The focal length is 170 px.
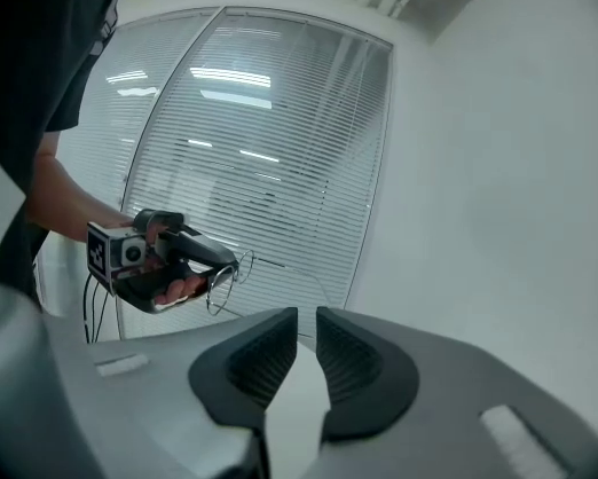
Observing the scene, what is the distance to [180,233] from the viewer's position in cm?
20.0

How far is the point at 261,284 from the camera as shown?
26.95 inches

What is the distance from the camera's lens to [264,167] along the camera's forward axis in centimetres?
65.8

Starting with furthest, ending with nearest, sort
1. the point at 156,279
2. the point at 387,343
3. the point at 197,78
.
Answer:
the point at 197,78 → the point at 156,279 → the point at 387,343

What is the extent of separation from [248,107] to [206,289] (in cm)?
77.7

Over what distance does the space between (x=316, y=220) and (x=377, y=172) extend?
33.4 centimetres

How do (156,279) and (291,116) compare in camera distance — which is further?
(291,116)

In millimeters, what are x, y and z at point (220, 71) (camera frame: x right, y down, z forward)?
(-409, -821, 595)

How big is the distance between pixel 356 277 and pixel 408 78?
3.594 feet

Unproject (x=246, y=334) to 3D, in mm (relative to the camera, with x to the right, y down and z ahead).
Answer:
(-25, 45, 77)

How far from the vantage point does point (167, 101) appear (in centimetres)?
59.4

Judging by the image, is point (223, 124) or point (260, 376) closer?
point (260, 376)

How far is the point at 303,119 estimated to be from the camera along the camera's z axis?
0.648m

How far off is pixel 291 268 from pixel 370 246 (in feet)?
1.056

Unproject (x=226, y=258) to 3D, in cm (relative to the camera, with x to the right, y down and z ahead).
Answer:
(-8.8, 2.4, 20.5)

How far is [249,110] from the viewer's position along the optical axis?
2.065ft

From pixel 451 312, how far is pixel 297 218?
64.1 cm

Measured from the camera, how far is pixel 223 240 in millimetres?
673

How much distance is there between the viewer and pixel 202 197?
0.656m

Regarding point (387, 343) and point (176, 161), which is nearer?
point (387, 343)

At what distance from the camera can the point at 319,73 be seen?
0.623m

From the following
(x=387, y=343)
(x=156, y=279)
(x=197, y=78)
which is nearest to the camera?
(x=387, y=343)

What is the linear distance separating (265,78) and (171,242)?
0.864 meters
